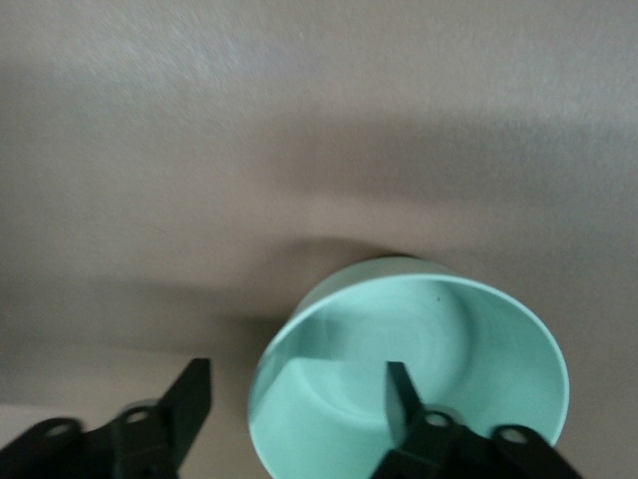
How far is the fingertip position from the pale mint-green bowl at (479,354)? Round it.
9 centimetres
